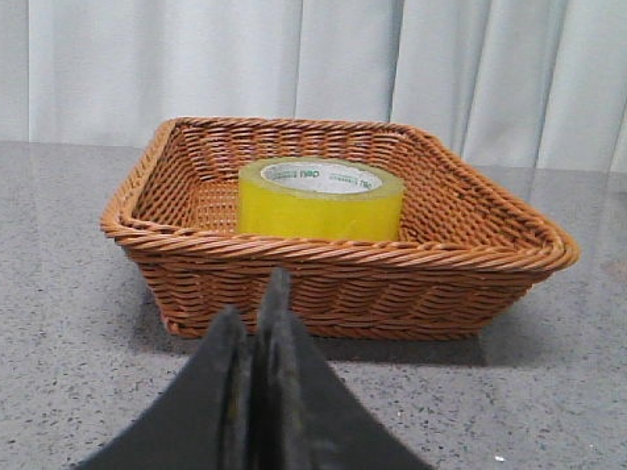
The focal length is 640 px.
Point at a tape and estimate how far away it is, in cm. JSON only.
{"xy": [308, 198], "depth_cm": 38.7}
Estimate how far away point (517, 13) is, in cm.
75.5
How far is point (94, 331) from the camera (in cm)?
35.1
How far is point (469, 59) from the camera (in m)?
0.769
